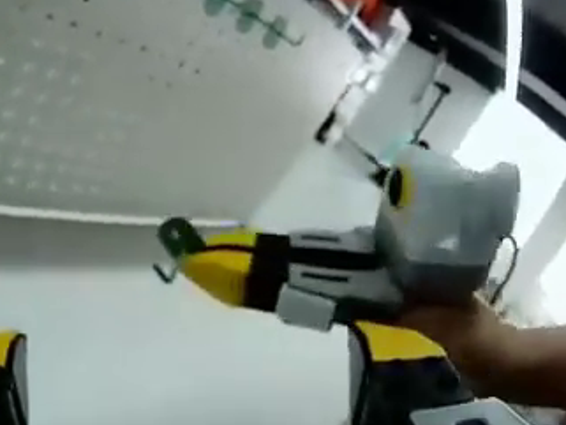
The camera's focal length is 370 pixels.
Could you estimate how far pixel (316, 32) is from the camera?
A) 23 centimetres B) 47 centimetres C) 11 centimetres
B
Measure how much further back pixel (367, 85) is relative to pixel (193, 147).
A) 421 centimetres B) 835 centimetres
A
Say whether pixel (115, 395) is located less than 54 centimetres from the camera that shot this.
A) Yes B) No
A
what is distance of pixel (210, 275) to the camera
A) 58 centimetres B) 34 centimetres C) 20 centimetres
C
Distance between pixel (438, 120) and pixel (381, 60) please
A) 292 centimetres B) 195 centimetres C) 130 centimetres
C
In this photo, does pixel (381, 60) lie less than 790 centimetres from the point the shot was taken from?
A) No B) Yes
B
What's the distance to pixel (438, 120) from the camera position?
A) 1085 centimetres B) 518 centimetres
B
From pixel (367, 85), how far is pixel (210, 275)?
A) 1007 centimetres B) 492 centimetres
B
